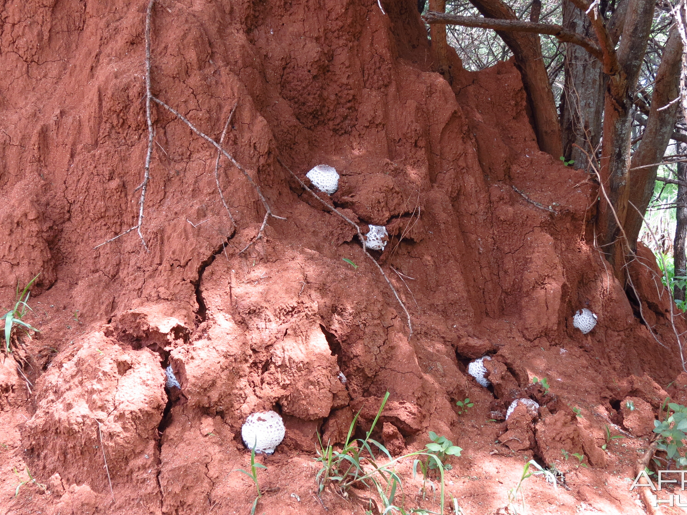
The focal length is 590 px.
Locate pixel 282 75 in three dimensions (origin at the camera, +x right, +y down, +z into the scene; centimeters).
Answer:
(-36, -108, 353)

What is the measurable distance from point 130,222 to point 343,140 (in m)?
1.34

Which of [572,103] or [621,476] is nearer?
[621,476]

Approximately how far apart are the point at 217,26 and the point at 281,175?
903mm

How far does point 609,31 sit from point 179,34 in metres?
2.98

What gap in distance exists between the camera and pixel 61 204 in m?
3.04

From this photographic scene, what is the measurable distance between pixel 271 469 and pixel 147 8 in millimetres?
2421

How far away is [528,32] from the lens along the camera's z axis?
319 cm

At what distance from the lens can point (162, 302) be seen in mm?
2664

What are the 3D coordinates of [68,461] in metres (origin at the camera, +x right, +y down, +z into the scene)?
(-1.07, 0.79, 2.32)

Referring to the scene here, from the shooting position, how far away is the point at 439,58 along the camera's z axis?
411 centimetres

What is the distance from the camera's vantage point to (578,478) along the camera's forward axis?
259 cm

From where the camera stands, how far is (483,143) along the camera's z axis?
396 centimetres

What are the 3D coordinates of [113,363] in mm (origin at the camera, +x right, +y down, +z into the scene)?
(-925, 426, 2400)

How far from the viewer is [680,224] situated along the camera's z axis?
25.4 ft

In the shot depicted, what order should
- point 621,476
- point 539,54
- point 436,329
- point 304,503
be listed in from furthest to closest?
point 539,54
point 436,329
point 621,476
point 304,503

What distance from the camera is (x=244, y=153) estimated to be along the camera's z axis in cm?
306

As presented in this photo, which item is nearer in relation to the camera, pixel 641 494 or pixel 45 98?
pixel 641 494

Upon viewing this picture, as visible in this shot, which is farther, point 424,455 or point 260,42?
point 260,42

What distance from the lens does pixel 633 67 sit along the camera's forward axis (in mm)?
3502

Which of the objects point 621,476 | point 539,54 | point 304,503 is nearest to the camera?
point 304,503

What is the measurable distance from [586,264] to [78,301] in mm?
2982

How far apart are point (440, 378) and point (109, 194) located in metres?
1.91
